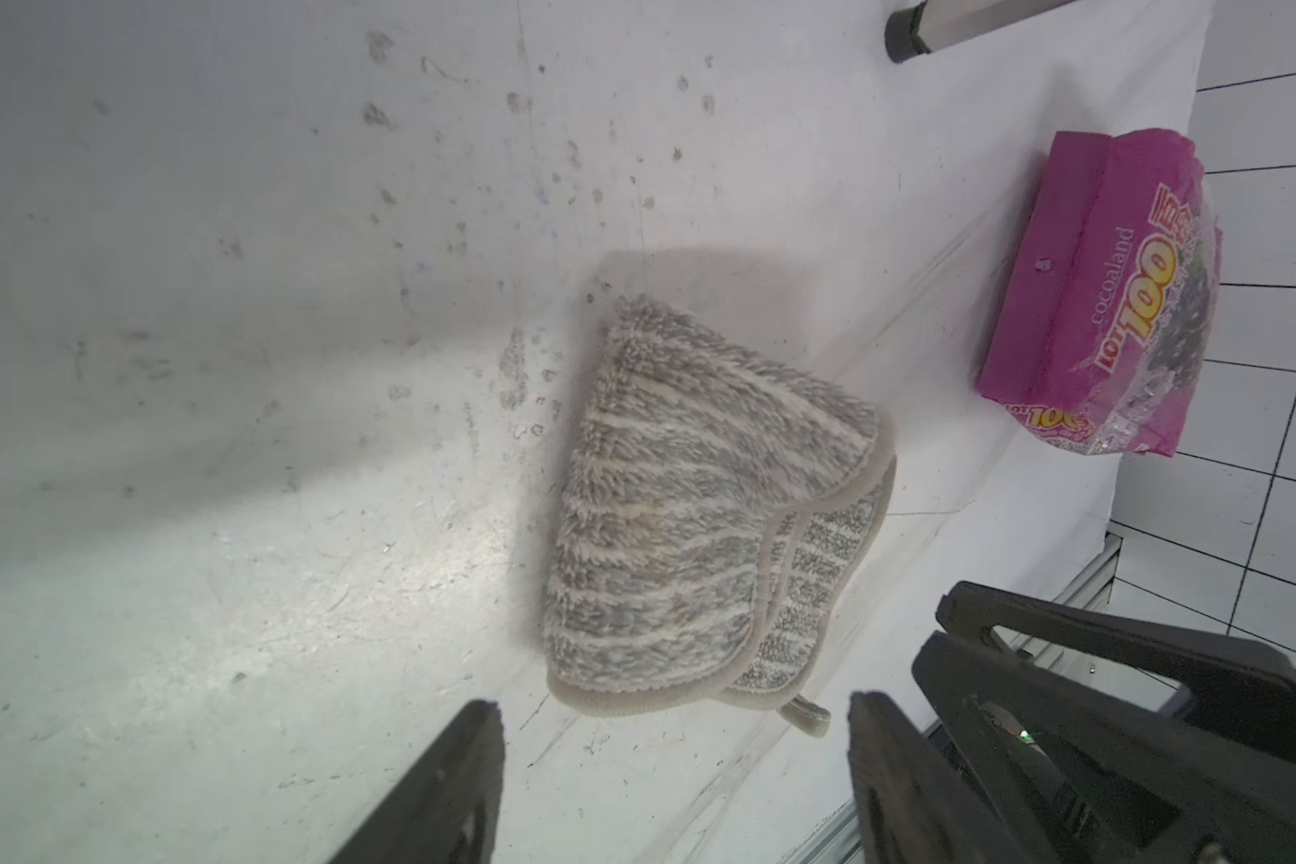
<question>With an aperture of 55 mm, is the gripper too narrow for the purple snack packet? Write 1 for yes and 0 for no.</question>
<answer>1</answer>
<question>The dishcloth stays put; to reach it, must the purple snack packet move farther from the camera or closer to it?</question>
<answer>closer</answer>
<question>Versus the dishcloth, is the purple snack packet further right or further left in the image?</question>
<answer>right</answer>
